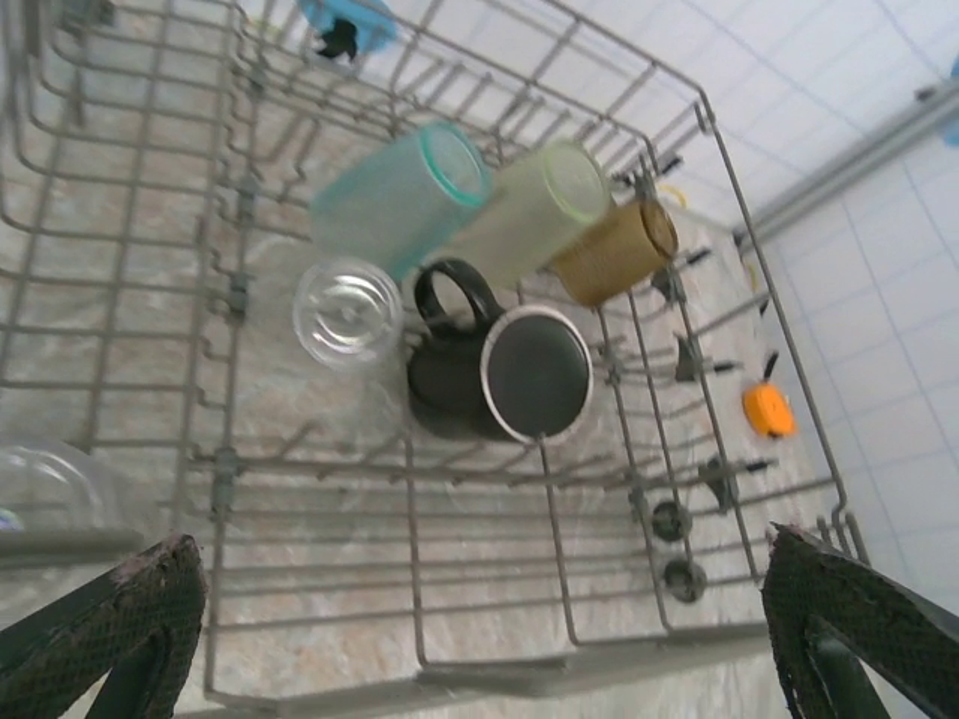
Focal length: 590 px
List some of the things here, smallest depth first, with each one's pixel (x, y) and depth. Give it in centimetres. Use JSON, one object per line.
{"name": "clear glass", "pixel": [45, 484], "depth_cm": 18.3}
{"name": "clear glass", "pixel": [348, 315], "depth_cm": 29.4}
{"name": "black mug", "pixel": [523, 373], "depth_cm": 33.0}
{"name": "clear glass", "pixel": [402, 202], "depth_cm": 33.3}
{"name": "clear glass", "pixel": [547, 198], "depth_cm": 36.1}
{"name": "gray dish rack", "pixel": [161, 162], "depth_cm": 39.5}
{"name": "brown glass cup", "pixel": [634, 240], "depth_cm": 43.3}
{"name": "orange plastic object", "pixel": [767, 411], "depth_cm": 64.2}

